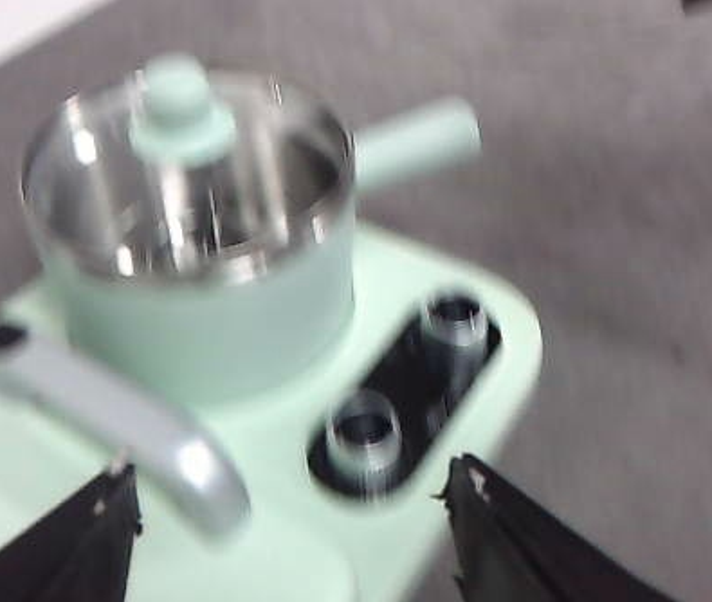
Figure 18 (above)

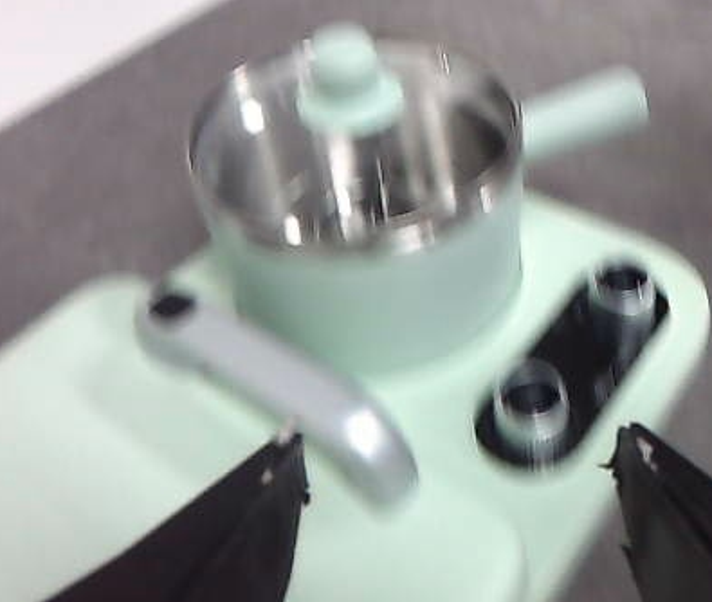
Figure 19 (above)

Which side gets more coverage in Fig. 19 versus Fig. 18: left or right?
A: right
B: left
B: left
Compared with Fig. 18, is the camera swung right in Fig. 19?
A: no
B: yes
A: no
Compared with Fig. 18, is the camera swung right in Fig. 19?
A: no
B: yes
A: no
